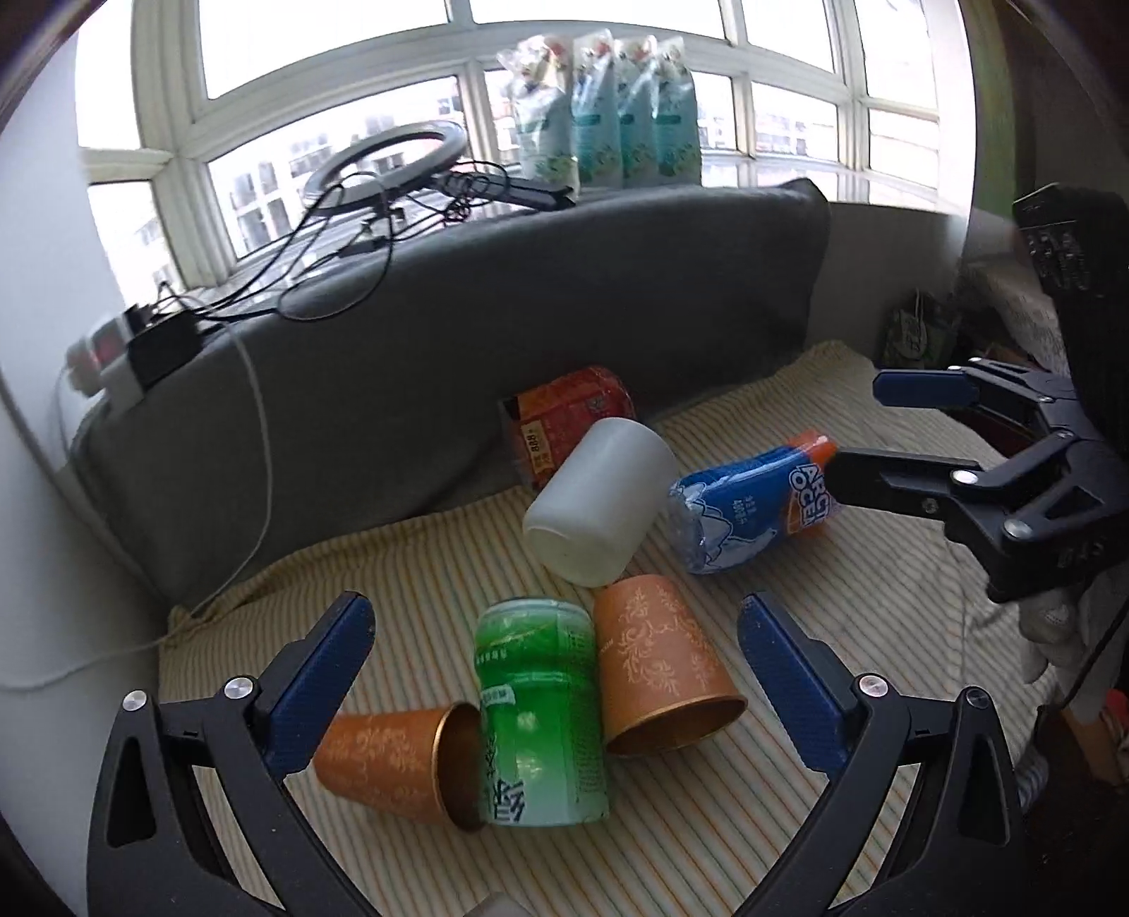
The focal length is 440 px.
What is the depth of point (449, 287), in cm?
28.6
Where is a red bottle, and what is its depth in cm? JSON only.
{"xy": [564, 417], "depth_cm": 32.6}
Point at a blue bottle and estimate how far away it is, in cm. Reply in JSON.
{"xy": [748, 512], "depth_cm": 23.9}
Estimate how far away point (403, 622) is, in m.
0.277
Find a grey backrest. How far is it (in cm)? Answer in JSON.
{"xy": [493, 318], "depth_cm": 31.2}
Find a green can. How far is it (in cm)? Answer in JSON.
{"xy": [539, 713], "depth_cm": 17.4}
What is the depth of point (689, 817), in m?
0.164
